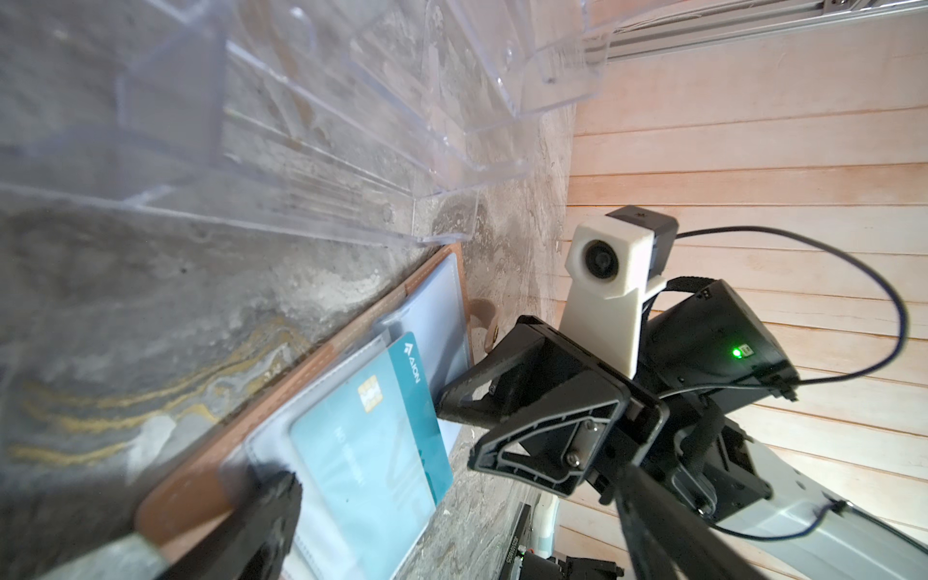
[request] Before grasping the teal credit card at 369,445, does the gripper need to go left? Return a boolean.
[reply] true
